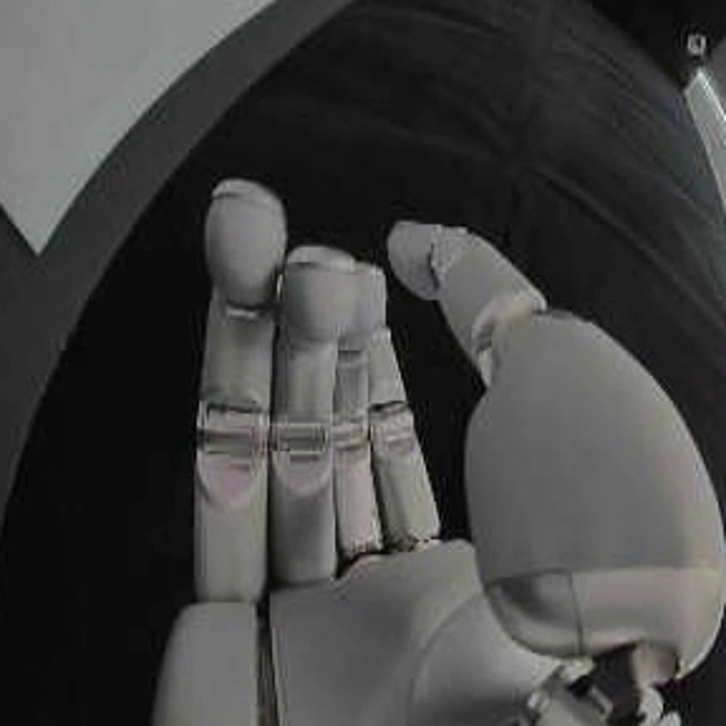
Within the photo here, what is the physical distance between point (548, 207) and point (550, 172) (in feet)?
0.502

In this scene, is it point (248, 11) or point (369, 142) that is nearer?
point (248, 11)

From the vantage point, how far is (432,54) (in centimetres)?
103.4

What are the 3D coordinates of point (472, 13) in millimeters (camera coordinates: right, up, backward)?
(442, 1324, -1208)

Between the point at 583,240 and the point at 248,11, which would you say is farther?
the point at 583,240

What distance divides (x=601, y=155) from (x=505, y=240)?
0.748 meters

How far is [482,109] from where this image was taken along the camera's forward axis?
973 mm

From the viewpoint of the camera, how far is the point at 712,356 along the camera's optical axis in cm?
81.9

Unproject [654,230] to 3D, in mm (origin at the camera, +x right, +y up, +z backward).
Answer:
(1132, 429, -967)

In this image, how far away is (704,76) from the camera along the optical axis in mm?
1558

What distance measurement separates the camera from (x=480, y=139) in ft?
3.030

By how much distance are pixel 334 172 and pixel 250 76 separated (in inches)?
22.11

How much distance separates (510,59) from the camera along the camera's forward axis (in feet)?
3.705

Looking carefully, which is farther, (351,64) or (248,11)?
(351,64)

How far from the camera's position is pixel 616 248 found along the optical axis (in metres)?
0.882

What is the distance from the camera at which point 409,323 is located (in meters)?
0.679

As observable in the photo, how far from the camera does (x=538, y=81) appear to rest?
1114 mm

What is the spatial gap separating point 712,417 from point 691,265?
0.592 m

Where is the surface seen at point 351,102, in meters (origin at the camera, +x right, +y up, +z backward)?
(-0.058, 0.610, -0.894)

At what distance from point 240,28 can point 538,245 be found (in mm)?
843

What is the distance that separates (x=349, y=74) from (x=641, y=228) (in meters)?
1.153
